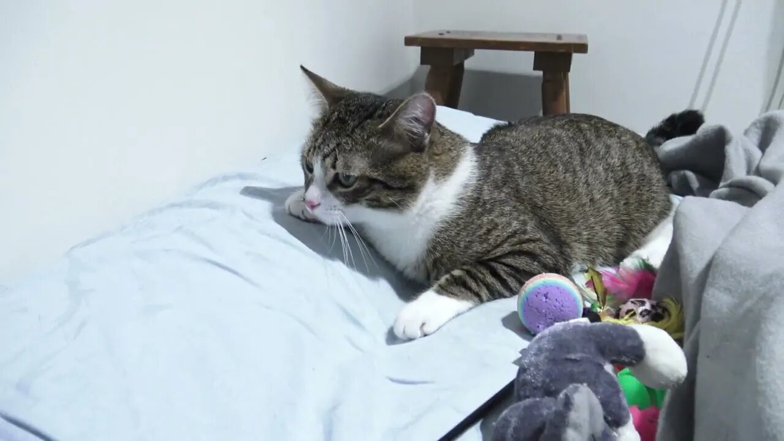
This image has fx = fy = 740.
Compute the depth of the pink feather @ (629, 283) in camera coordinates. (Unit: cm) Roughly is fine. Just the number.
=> 67
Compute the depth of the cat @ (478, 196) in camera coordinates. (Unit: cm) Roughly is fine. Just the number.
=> 71
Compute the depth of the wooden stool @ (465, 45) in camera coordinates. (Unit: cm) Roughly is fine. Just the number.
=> 119
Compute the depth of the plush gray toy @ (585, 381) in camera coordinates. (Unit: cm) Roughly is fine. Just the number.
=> 47
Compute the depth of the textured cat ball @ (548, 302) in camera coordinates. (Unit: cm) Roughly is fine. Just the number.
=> 59
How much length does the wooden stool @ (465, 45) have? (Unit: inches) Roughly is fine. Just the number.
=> 12
